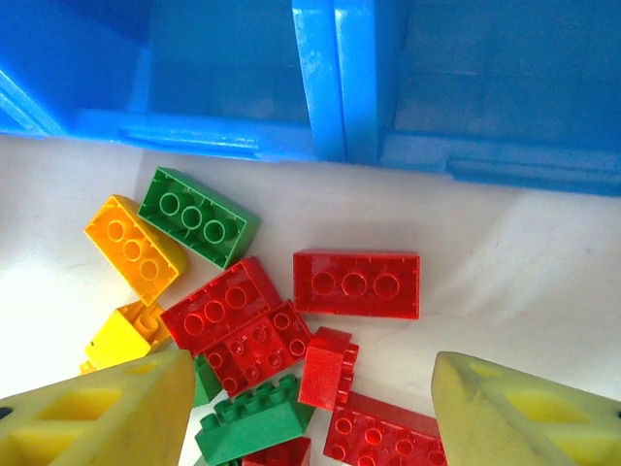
end effector tip to the red lego at pixel x=335, y=282 distance:
10 centimeters.
fingertips to the green studded plastic brick at pixel x=179, y=206:
15 centimeters.
